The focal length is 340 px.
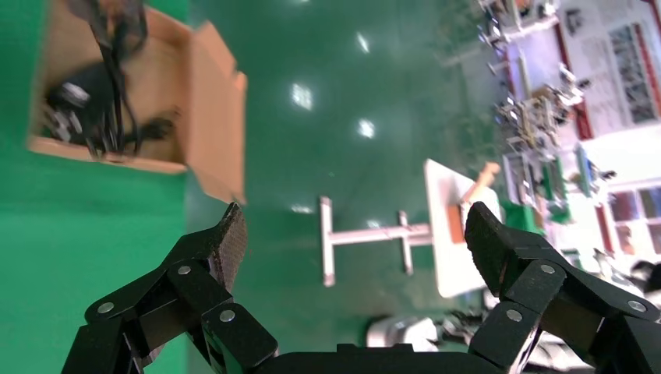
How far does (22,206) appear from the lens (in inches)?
16.48

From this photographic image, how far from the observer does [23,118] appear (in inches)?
17.15

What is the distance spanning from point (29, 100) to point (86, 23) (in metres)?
0.154

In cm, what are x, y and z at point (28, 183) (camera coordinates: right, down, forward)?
(-38.7, -0.9, 42.8)

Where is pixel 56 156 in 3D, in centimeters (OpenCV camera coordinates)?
(-37.4, -4.7, 45.5)

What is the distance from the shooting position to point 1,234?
0.401 metres

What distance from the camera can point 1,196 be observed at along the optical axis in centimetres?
40.5

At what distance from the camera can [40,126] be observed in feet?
1.459

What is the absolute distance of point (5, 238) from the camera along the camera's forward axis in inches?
15.85

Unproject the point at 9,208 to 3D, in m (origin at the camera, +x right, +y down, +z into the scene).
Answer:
(-0.393, 0.021, 0.410)

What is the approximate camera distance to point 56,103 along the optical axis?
0.460 m

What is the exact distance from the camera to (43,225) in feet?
1.419

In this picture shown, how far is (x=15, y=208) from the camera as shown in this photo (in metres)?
0.414
